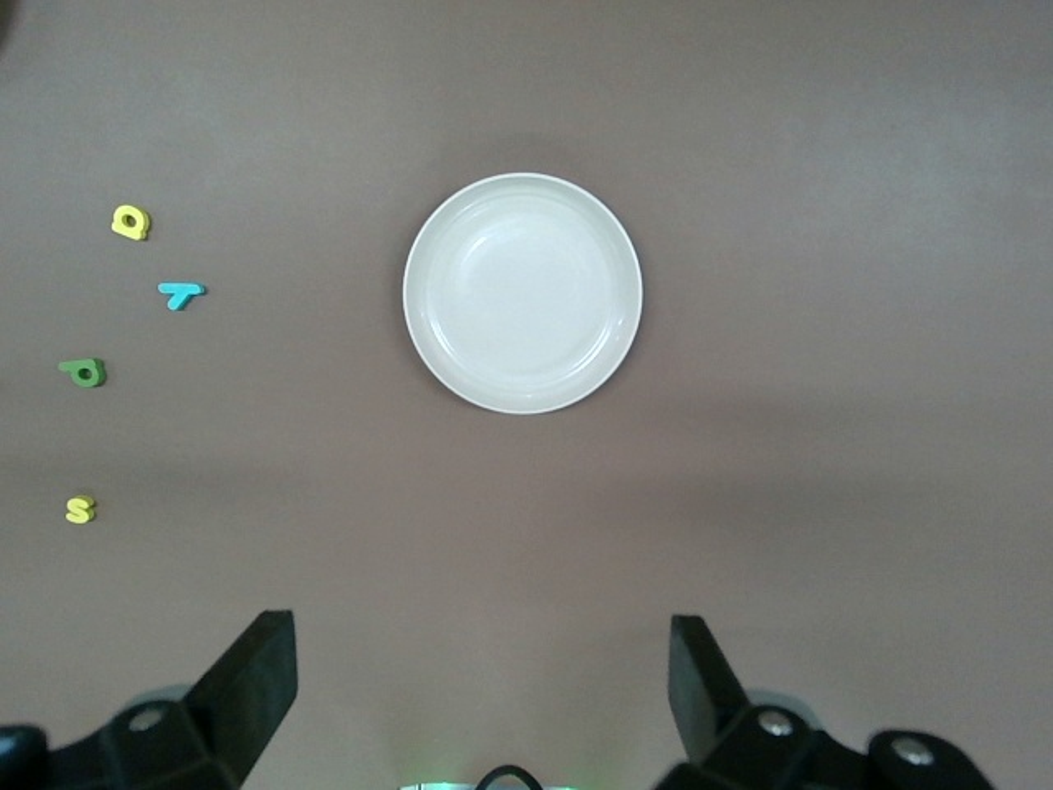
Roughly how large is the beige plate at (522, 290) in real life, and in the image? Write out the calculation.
Actual size: about 20.0 cm
Edge pixels: (522, 173), (522, 415)
Apparent size = 415 - 173 = 242 px
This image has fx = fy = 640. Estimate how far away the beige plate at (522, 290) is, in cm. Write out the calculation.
Depth = focal length * actual size / apparent size = 640 * 20.0 / 242 = 52.9 cm
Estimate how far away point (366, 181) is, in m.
0.53
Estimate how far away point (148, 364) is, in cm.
55.7
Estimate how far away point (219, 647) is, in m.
0.62
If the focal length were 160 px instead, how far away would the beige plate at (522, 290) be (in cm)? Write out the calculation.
Depth = focal length * actual size / apparent size = 160 * 20.0 / 242 = 13.2 cm
